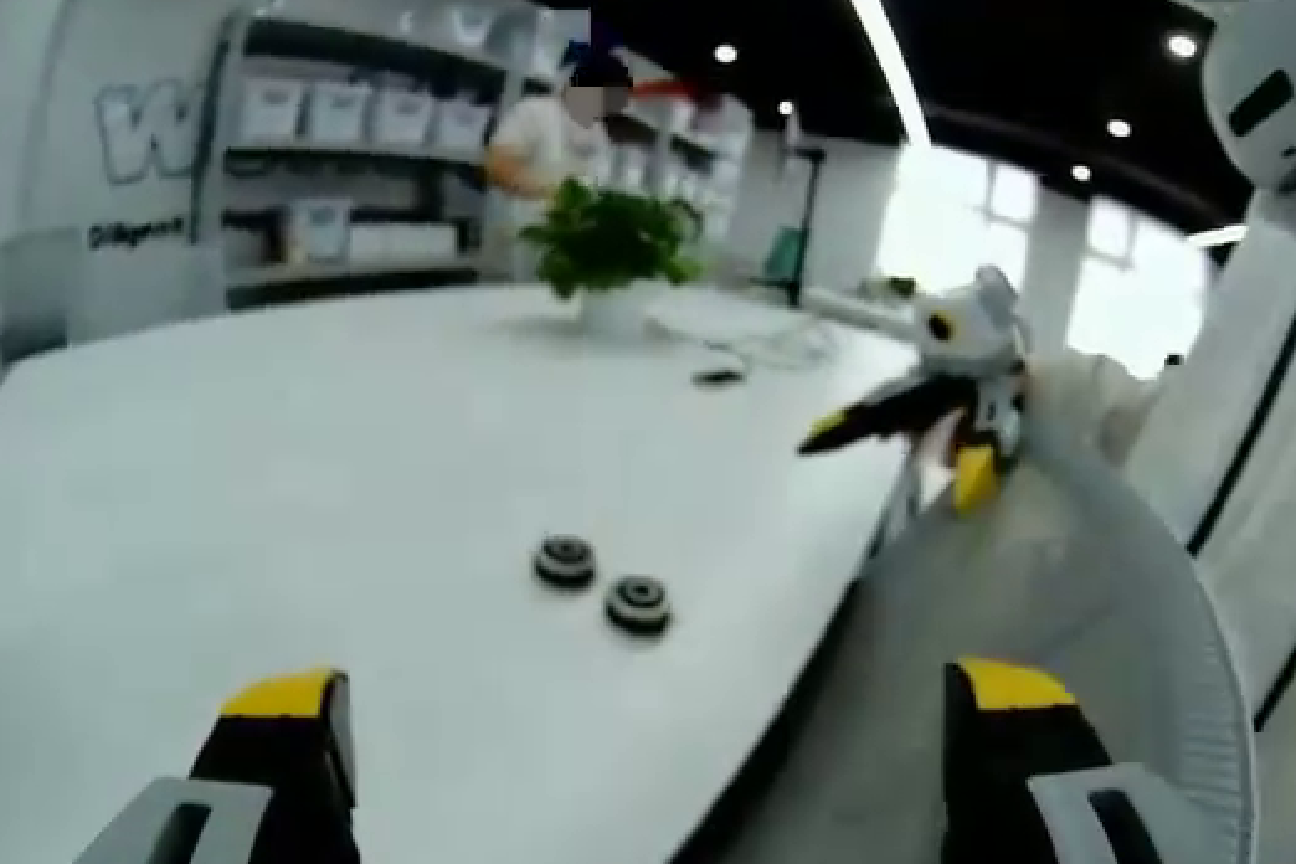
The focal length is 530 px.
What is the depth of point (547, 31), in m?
2.297
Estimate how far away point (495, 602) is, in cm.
31.0
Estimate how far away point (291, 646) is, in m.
0.232
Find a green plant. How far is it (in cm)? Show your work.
Position in the image: (597, 239)
Opposite edges: (522, 239), (691, 239)
Span in pixels = 691 - 522 = 169 px
Real span ≈ 31.8 cm
Depth = focal length × real span / span in pixels = 530 × 31.8 / 169 = 99.7 cm
